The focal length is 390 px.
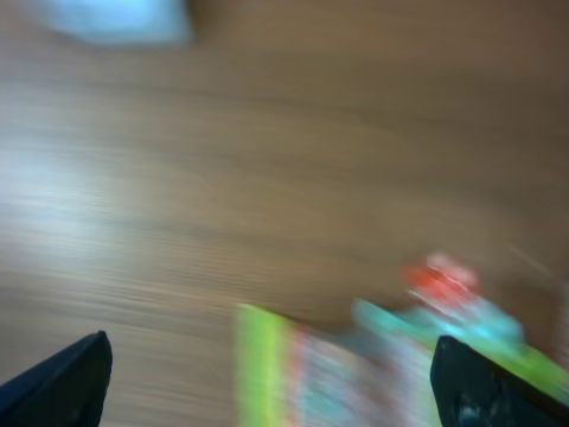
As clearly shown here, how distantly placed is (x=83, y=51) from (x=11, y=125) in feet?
0.253

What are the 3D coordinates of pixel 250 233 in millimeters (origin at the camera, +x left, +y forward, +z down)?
(24, 268, 14)

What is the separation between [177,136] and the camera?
0.908ft

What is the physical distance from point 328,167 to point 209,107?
0.322 feet

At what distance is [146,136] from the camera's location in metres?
0.277

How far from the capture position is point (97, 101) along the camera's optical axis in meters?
0.280

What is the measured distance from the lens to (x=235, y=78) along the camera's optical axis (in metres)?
0.284

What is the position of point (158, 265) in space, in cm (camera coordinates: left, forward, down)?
(8.8, 26.4, 3.6)

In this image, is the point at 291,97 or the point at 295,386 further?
the point at 291,97

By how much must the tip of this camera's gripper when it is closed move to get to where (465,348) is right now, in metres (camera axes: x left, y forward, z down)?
(-0.042, -0.011, -0.006)

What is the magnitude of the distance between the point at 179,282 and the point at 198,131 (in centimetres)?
10.9

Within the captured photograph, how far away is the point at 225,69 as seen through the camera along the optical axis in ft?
0.933

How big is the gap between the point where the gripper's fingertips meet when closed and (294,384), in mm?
178

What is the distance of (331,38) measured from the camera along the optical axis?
0.288 m

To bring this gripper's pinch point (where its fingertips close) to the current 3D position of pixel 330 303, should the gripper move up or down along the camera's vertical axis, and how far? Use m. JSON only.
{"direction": "down", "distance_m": 0.026}

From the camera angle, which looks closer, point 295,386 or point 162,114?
point 295,386

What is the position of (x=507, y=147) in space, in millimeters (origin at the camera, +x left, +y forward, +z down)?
(-159, 278, -47)

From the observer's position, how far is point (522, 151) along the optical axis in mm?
278

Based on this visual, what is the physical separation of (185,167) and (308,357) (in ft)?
0.513

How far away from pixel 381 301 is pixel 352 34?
196 millimetres

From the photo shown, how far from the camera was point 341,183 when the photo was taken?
0.896 ft

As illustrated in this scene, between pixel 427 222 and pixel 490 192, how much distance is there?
0.163 feet

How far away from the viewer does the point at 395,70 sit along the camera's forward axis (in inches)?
11.23

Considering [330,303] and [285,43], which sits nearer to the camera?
[330,303]

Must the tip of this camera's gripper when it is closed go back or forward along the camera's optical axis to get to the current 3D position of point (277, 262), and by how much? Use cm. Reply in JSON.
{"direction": "forward", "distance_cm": 17.0}
